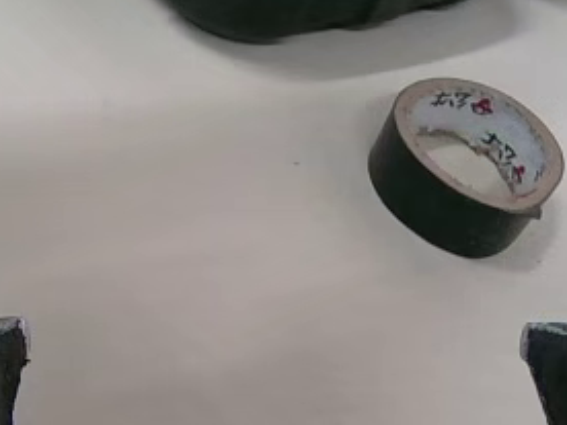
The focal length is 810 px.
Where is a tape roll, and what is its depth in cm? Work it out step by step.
Location: (465, 214)
Endpoints: (386, 120), (540, 210)
Size in pixels = √((540 - 386)² + (210 - 120)²) = 178 px
Actual size ≈ 4.5 cm
Depth = focal length × actual size / size in pixels = 810 × 4.5 / 178 = 20.5 cm
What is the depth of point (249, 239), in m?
0.192
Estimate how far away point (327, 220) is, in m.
0.202
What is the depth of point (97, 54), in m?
0.221
